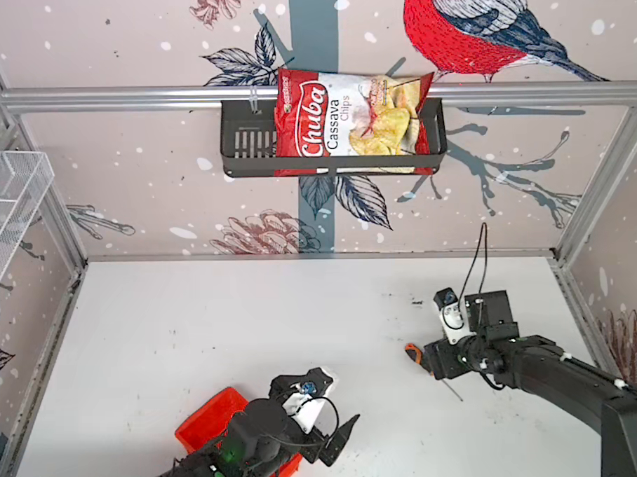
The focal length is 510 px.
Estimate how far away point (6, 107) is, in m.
0.938
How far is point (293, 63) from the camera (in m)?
0.937
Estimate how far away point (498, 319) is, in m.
0.761
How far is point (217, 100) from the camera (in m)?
0.925
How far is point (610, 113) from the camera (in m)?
0.997
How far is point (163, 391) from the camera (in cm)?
100.2
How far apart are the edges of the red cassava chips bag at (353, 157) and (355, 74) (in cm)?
13.5
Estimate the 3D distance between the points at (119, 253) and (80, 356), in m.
0.303
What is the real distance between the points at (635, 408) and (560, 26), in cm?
70.7
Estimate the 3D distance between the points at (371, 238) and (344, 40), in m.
0.466
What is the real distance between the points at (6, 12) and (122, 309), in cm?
58.7
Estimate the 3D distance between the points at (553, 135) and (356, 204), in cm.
42.8
